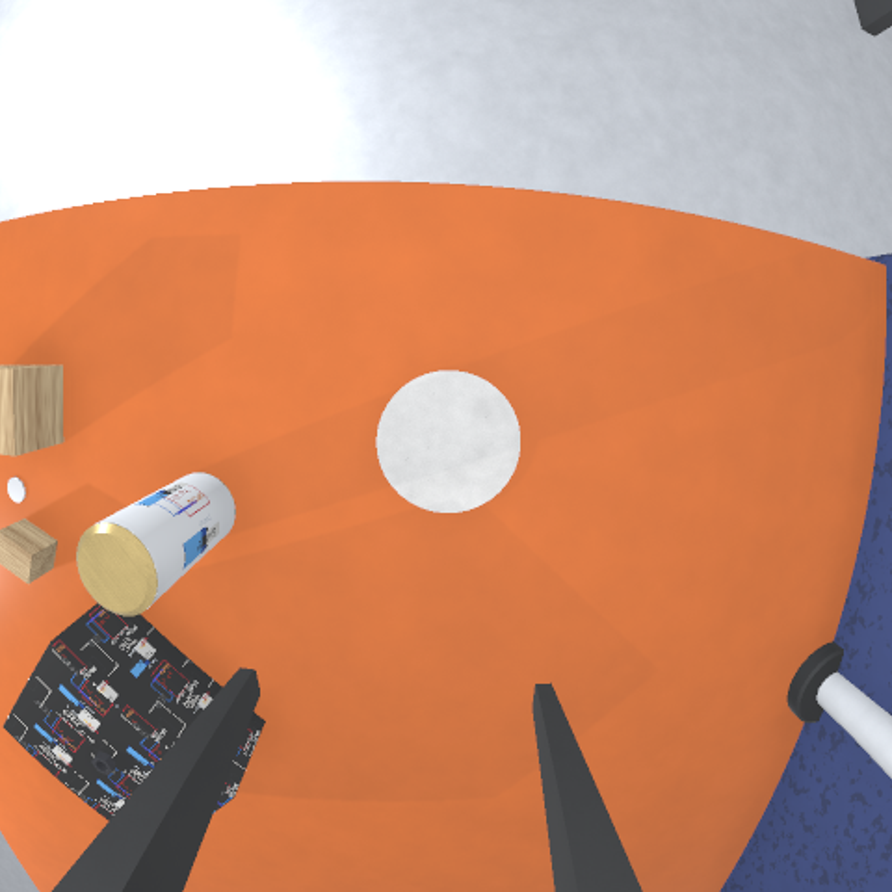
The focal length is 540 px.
Input: What distance is the can from the camera at? Tell me briefly.
Output: Approximately 9.6 inches.
Input: What's the remaining forward stroke to the block at (25,550)? Tell me briefly.
Output: About 6.2 inches, forward only.
Input: Give the horizontal offset in the image from the fingertips to the coaster at (448,441). Tell me briefly.
Output: Approximately 0.5 inches to the right.
Input: For the hand to aim right at the nut, up or down according to its camera? Tell me briefly.
Output: That's a move down.
Input: Would the hand remain short of the nut following a 4.5 inches forward move along its axis? Reply YES or NO.
Output: NO
Input: The coin at (15,489): still ahead of the fingertips after they advance 5 inches in the direction they face? Reply YES or NO.
Output: YES
Input: Estimate how far the can sits to the left or right of the gripper tips. Tell me briefly.
Output: 5.4 inches to the left to line up with the can.
Input: How far is the block at (12,407) from my fingertips? Tell me briefly.
Output: About 13.1 inches from the block at (12,407).
